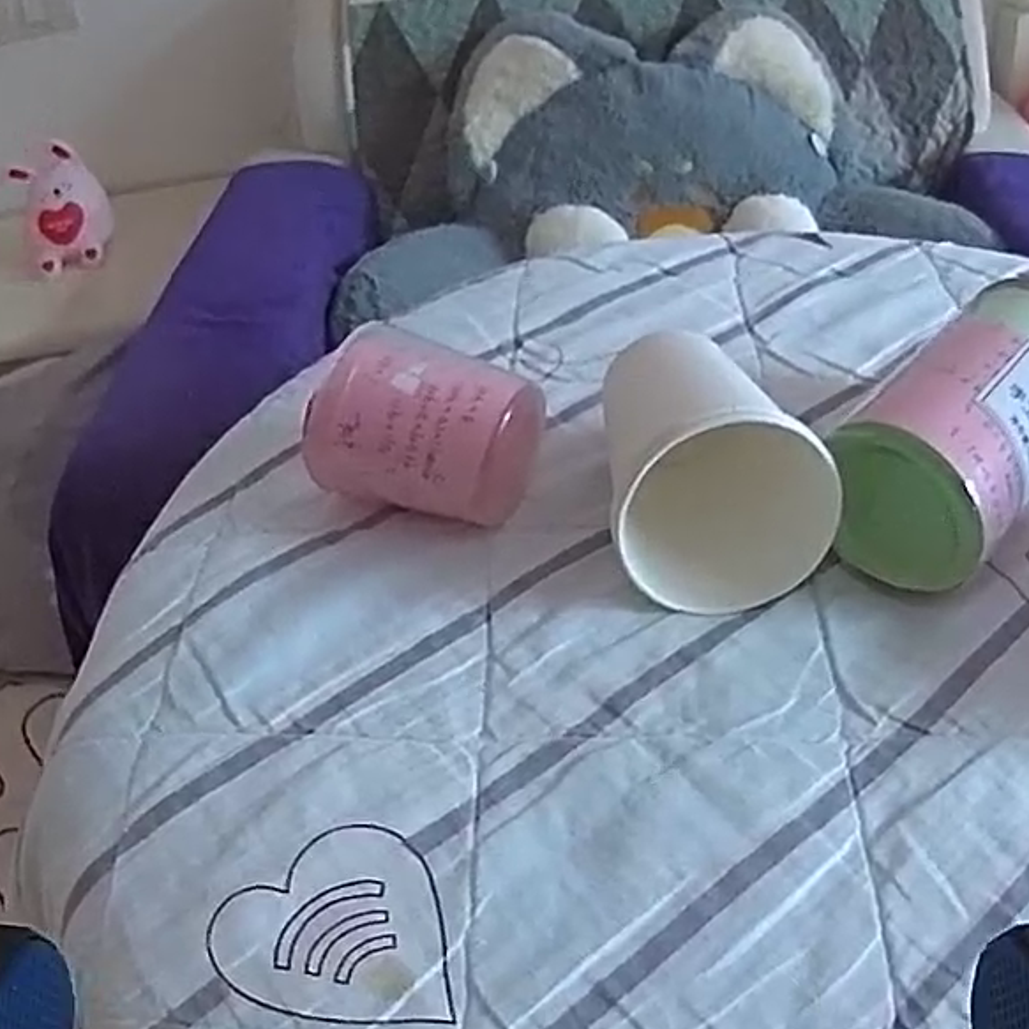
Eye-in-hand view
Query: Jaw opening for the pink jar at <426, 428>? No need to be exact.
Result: 3 inches
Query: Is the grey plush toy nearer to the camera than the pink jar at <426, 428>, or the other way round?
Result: Looks like the pink jar.
